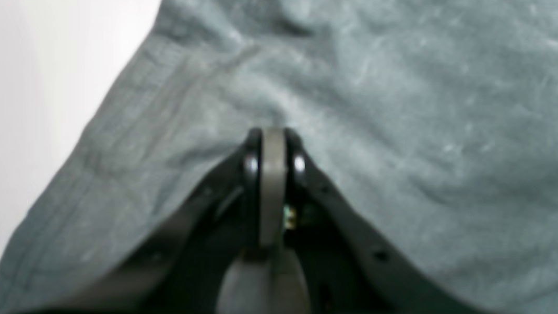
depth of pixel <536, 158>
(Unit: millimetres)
That's 129 mm.
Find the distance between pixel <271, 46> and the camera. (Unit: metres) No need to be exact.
Its depth is about 0.15 m.
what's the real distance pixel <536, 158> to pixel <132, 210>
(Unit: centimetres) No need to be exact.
Around 19 cm.
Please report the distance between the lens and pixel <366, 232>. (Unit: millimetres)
I'd say 71 mm.
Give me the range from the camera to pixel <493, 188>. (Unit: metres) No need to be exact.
Depth: 0.13 m.
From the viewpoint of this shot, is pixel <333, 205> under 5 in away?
yep
